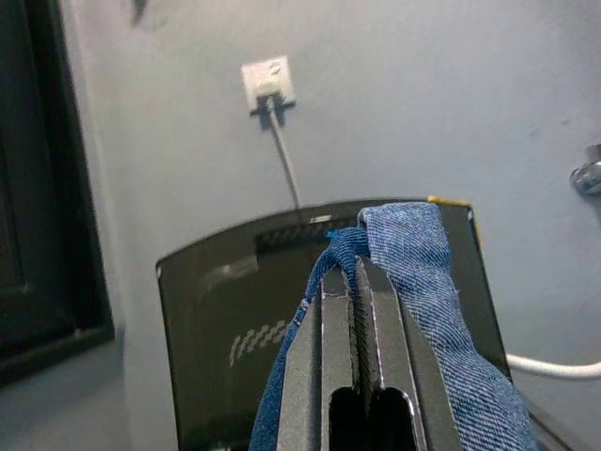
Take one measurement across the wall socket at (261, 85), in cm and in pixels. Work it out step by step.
Actual span ~ 8.0 cm
Edge pixels: (245, 89), (290, 80)
Span in pixels = sqrt((290 - 245)**2 + (89 - 80)**2) = 46 px
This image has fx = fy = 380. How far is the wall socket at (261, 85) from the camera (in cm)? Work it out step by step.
Distance from the camera = focal length * actual span / span in pixels = 380 * 8.0 / 46 = 66.1 cm
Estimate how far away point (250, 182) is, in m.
0.654
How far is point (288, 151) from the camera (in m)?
0.647
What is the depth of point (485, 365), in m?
0.100
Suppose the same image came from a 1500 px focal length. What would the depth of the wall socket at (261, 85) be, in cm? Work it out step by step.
Distance from the camera = focal length * actual span / span in pixels = 1500 * 8.0 / 46 = 260.9 cm
